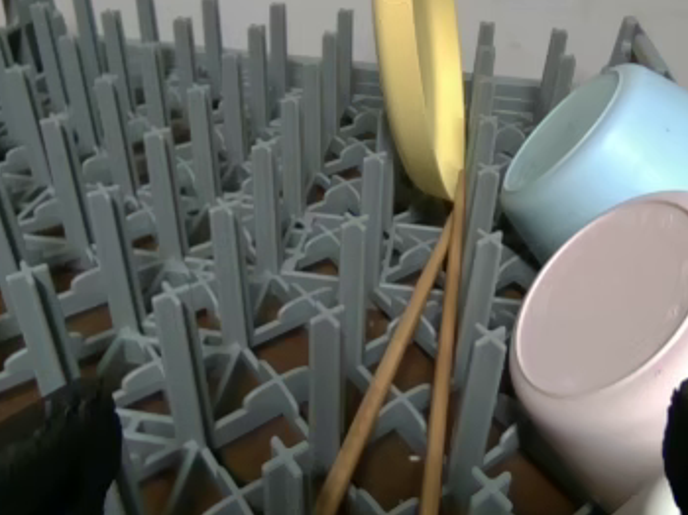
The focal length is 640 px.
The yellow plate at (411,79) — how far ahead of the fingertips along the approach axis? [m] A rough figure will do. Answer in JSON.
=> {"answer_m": 0.22}
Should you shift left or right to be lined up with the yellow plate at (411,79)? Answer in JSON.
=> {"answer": "right"}
